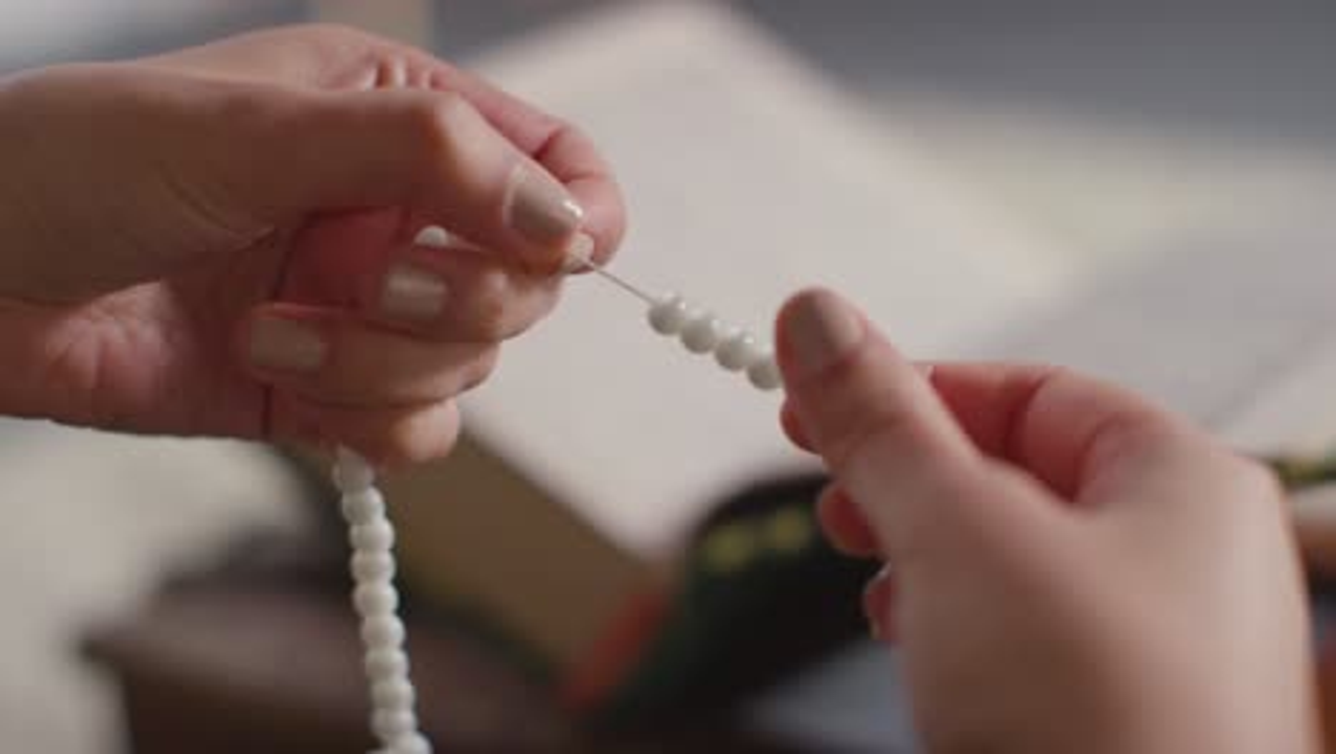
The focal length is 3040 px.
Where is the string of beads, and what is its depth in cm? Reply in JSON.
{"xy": [715, 338], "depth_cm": 48.1}
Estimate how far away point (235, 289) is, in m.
0.547
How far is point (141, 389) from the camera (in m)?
0.542
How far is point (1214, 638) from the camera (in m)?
0.389
